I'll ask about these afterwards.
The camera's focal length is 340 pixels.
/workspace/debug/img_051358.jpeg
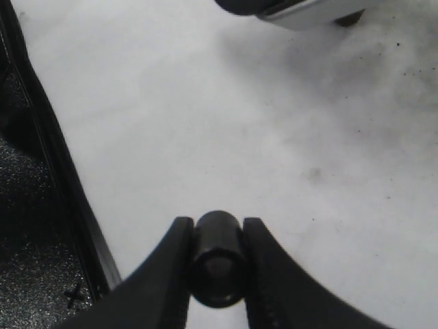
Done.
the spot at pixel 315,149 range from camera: 19 centimetres
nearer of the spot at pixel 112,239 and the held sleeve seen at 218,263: the held sleeve seen at 218,263
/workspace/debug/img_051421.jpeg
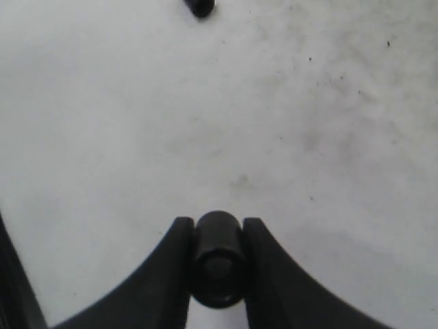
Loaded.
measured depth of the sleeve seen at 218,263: 9 centimetres
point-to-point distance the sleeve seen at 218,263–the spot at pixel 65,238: 13 centimetres
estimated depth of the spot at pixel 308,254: 17 centimetres
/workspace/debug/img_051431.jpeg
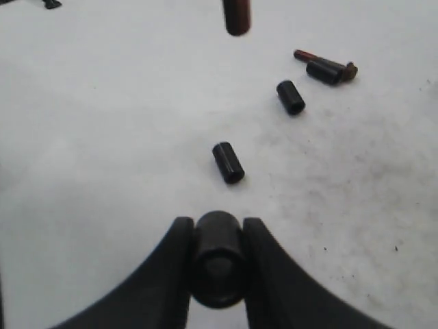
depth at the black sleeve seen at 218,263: 9 centimetres
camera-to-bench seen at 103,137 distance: 33 centimetres
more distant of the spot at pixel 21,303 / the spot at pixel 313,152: the spot at pixel 313,152
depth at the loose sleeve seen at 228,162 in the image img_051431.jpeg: 28 centimetres
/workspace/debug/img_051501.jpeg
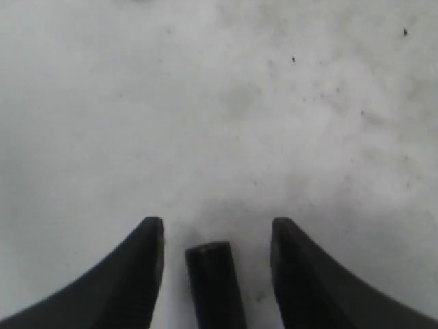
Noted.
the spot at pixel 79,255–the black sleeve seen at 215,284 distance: 6 centimetres
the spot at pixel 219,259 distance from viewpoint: 13 centimetres
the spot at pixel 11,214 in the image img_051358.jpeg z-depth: 22 centimetres
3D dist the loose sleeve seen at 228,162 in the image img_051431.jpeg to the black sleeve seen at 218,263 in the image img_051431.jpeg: 19 centimetres
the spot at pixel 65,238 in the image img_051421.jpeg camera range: 19 centimetres
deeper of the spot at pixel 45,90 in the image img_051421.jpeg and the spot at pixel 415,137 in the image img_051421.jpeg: the spot at pixel 45,90 in the image img_051421.jpeg
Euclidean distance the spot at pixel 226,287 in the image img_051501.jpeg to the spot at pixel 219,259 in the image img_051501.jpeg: 1 centimetre
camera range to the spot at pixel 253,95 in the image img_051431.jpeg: 35 centimetres
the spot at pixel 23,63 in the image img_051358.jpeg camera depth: 27 centimetres
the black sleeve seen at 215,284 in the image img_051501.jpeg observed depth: 13 centimetres
